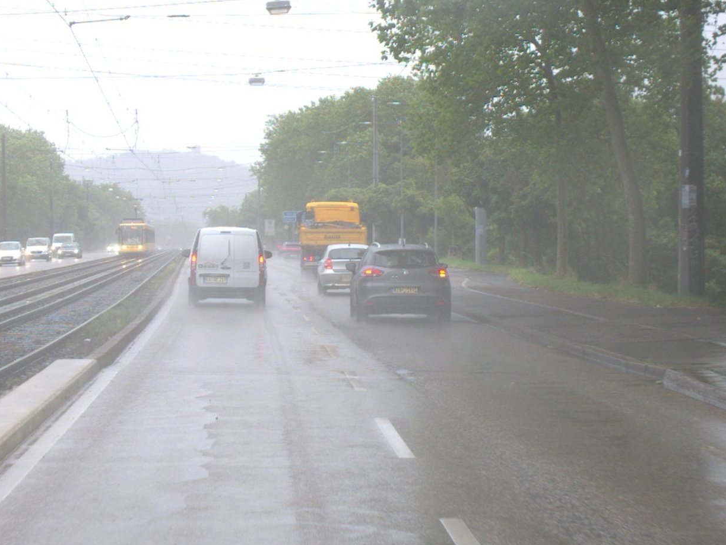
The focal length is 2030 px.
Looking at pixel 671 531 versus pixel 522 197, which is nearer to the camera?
pixel 671 531

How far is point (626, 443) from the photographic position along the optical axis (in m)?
15.5

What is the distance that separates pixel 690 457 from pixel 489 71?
3836 cm

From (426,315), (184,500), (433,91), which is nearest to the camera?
(184,500)

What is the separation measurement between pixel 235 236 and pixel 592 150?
16.9 meters

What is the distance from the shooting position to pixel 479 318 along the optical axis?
133 feet

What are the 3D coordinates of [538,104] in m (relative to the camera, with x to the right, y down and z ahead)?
(4.86, -4.62, 56.51)

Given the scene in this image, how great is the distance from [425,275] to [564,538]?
25257mm

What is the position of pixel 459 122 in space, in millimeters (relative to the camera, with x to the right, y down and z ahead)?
(2503, -3884, 53192)

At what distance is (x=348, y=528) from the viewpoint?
10.7 metres

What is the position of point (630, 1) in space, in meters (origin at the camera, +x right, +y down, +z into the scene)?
(5.68, -5.72, 43.51)

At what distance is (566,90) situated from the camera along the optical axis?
53700 mm

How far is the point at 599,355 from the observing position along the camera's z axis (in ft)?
86.9

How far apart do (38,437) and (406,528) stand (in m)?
4.80

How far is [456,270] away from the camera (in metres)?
35.9

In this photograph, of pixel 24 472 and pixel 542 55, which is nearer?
pixel 24 472

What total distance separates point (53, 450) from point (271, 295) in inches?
1186

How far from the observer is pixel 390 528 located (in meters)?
10.9

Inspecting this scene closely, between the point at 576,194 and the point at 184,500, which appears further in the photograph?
the point at 576,194

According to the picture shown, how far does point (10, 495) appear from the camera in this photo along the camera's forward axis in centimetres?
1207

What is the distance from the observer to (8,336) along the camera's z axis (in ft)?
108

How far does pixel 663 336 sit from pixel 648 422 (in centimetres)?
1195

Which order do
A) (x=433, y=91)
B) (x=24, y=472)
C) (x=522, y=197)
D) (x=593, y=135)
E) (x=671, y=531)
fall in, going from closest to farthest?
(x=671, y=531) → (x=24, y=472) → (x=593, y=135) → (x=433, y=91) → (x=522, y=197)
